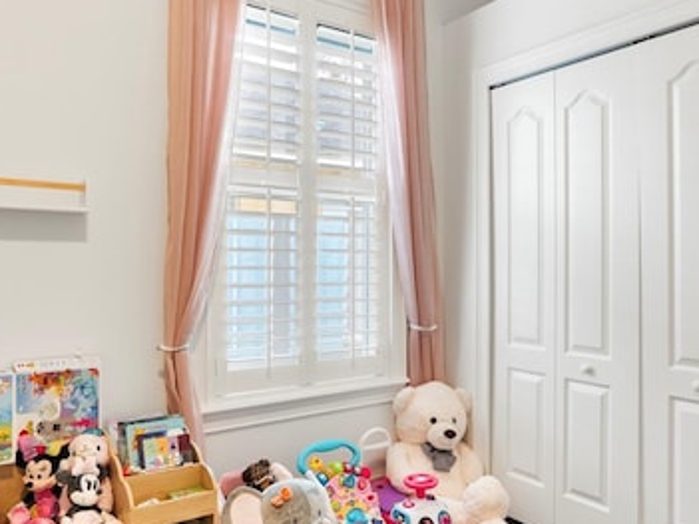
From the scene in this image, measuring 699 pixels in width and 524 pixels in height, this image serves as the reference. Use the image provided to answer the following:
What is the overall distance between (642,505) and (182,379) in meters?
1.85

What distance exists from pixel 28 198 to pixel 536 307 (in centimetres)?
208

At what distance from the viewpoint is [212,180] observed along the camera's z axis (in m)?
2.44

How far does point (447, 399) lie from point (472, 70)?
164 cm

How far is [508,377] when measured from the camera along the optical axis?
289cm

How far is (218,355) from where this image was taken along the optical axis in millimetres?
2548

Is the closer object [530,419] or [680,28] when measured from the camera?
[680,28]

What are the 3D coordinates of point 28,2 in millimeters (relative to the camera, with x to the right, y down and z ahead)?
(-1094, -886, 2195)

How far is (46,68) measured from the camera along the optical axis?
222 cm

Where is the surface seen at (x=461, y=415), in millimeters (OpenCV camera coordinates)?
(538, 736, 2888)

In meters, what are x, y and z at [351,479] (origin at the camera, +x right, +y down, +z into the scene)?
(0.01, 0.91, 2.56)

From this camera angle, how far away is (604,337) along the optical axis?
8.05 ft

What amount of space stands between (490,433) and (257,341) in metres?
1.24

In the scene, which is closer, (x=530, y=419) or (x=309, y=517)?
(x=309, y=517)

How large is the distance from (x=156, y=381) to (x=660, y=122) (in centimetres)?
215

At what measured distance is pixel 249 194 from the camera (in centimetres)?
262

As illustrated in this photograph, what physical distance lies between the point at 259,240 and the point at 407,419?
3.58 feet

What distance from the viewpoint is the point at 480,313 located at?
3.01m

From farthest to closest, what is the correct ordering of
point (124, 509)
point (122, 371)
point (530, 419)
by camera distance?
point (530, 419) > point (122, 371) > point (124, 509)

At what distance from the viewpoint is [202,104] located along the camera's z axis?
2427 millimetres

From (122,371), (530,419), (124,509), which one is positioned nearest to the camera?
(124,509)

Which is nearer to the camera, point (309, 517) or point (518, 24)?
point (309, 517)

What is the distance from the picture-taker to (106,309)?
7.59 ft
